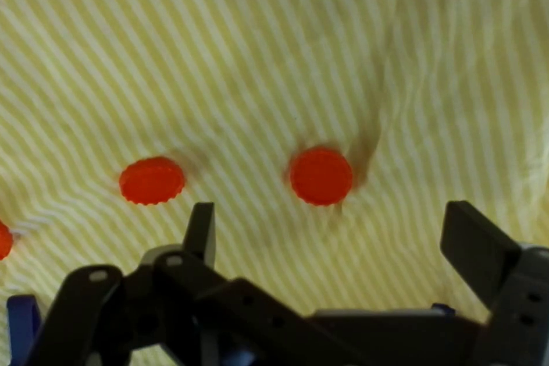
Question: Can the hand, opened 20 millimetres, get around the orange-red chip at (320, 167)?
a) No
b) Yes
Answer: a) No

Question: How far does the camera sit from the orange-red chip at (320, 167)?
a) 208 millimetres
b) 448 millimetres
c) 305 millimetres
Answer: a) 208 millimetres

